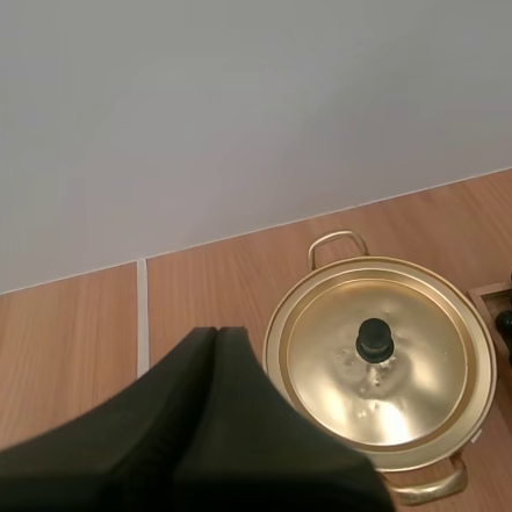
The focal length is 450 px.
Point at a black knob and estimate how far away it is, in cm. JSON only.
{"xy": [373, 337], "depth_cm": 32.1}
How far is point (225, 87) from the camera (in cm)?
38.0
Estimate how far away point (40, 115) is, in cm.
36.8
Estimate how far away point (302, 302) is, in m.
0.382
